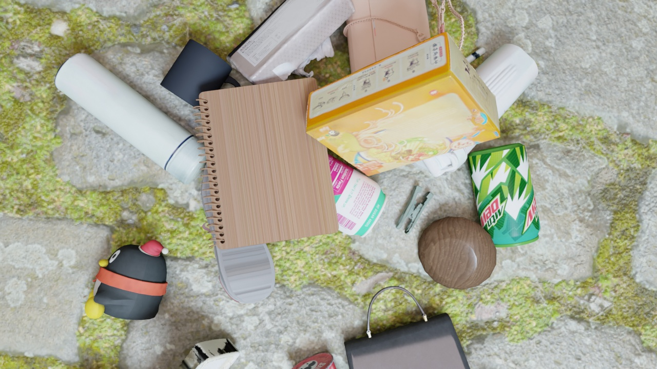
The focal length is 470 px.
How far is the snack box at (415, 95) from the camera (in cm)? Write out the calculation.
Opposite edges: (312, 137), (483, 81)
True size parallel to the image plane ≈ 22.7 cm
Apparent size = √((483 − 312)² + (137 − 81)²) = 180 px
Depth = focal length × true size / apparent size = 470 × 22.7 / 180 = 59.3 cm
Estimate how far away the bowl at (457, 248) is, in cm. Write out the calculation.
Opposite edges: (417, 252), (496, 252)
True size parallel to the image plane ≈ 11.7 cm
Apparent size = 496 − 417 = 79 px
Depth = focal length × true size / apparent size = 470 × 11.7 / 79 = 69.6 cm
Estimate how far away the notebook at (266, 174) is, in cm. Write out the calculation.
Opposite edges: (252, 84), (275, 242)
True size parallel to the image plane ≈ 21.1 cm
Apparent size = √((275 − 252)² + (242 − 84)²) = 160 px
Depth = focal length × true size / apparent size = 470 × 21.1 / 160 = 62.0 cm
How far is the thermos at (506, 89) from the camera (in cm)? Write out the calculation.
Opposite edges: (525, 51), (426, 169)
True size parallel to the image plane ≈ 22.6 cm
Apparent size = √((525 − 426)² + (169 − 51)²) = 154 px
Depth = focal length × true size / apparent size = 470 × 22.6 / 154 = 69.0 cm
